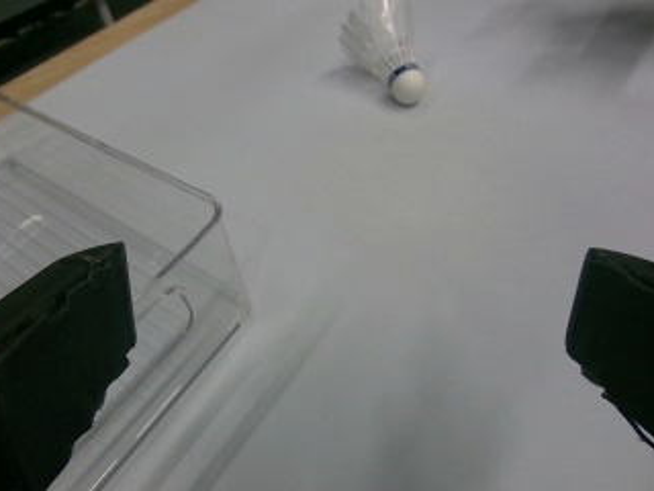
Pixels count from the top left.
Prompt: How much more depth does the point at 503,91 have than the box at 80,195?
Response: 63 mm

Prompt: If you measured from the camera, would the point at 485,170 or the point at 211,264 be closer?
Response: the point at 211,264

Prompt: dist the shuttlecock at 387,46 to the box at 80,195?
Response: 243 mm

